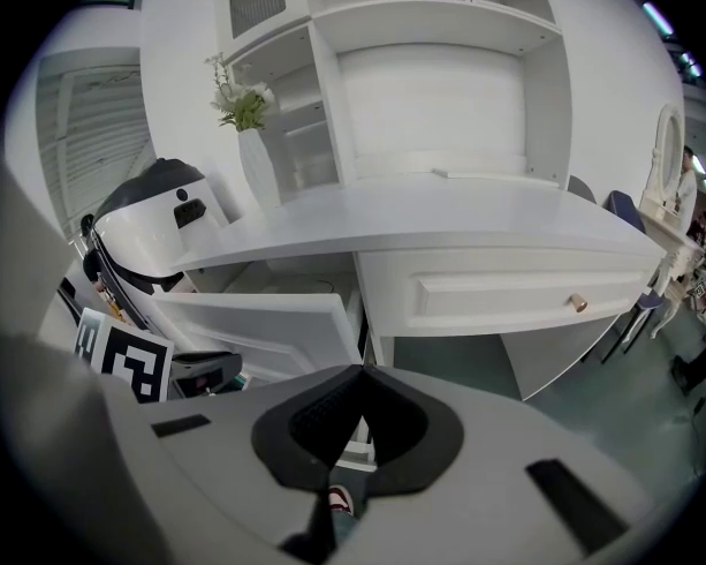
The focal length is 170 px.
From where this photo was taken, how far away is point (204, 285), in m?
0.328 m
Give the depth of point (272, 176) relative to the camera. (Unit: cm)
38.7 cm
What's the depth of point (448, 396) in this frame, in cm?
6.3 cm
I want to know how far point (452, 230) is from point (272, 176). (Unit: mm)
446 mm
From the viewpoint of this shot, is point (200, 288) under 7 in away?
no
